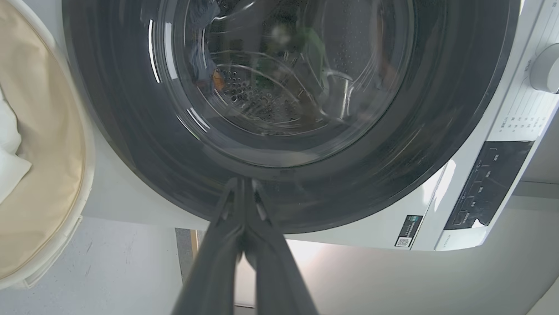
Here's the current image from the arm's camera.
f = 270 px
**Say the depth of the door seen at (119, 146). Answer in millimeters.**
roughly 360 mm

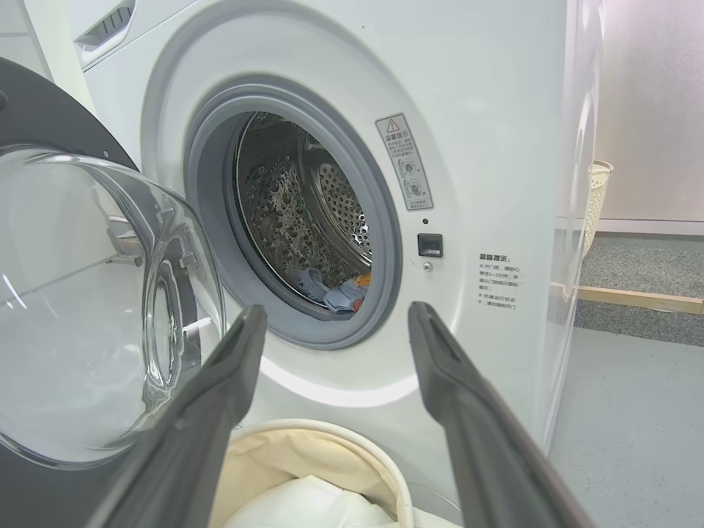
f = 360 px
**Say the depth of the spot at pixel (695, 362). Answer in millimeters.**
roughly 784 mm

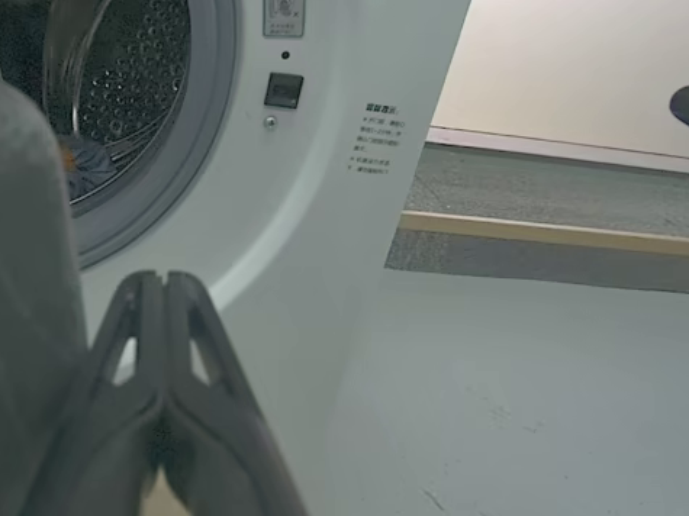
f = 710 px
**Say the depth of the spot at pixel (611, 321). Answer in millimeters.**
roughly 1248 mm

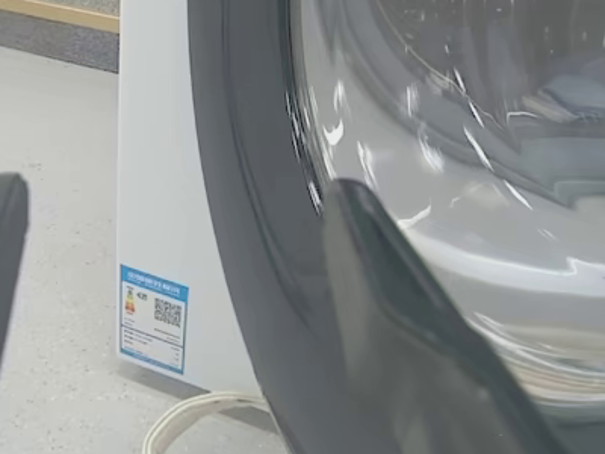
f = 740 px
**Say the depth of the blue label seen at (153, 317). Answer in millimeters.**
roughly 727 mm

